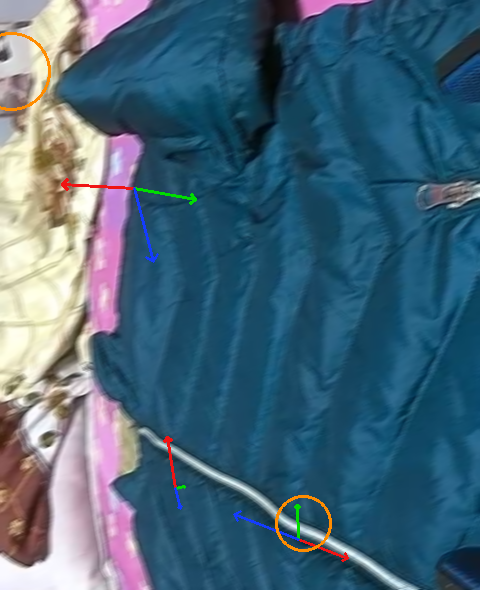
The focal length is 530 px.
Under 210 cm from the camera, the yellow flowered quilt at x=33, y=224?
Yes.
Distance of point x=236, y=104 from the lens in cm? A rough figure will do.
Point x=236, y=104 sits about 30 cm away.
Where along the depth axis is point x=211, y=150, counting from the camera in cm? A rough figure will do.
It's 36 cm away.
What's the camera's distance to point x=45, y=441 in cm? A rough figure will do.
Roughly 82 cm.
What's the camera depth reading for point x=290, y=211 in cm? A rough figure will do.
The camera is 29 cm from point x=290, y=211.
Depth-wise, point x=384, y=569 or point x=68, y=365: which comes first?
That's point x=384, y=569.
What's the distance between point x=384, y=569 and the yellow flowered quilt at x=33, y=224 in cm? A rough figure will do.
The distance is about 91 cm.
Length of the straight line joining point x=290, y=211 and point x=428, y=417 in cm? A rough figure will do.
roughly 14 cm
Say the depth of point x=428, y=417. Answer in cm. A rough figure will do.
It's roughly 20 cm from the lens.
